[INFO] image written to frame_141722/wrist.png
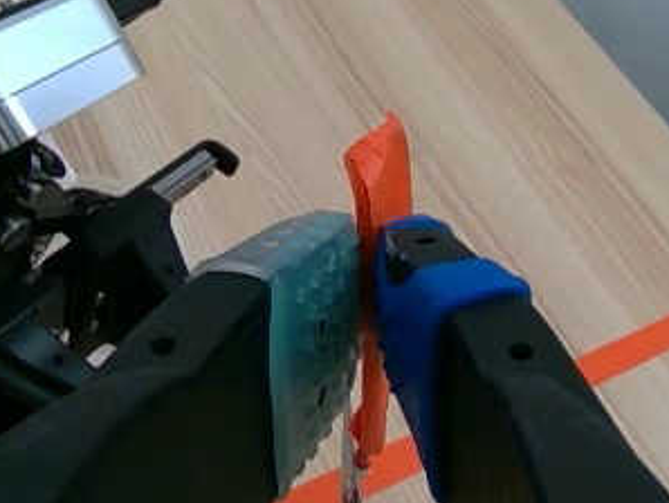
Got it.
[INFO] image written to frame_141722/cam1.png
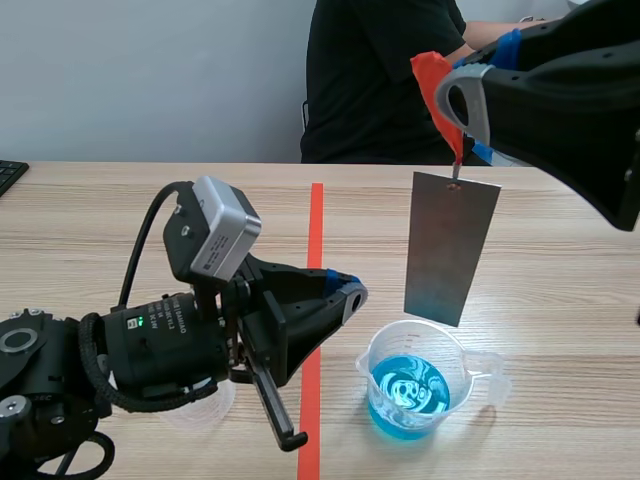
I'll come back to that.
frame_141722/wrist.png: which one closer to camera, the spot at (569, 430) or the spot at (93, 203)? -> The spot at (569, 430).
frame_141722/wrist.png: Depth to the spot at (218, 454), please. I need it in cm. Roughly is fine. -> 9 centimeters.
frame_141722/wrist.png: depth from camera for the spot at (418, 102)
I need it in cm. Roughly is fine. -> 61 centimeters.
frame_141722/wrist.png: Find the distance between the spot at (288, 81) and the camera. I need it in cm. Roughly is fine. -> 60 centimeters.
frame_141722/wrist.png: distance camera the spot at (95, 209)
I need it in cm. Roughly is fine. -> 26 centimeters.
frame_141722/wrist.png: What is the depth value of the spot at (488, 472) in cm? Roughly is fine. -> 9 centimeters.
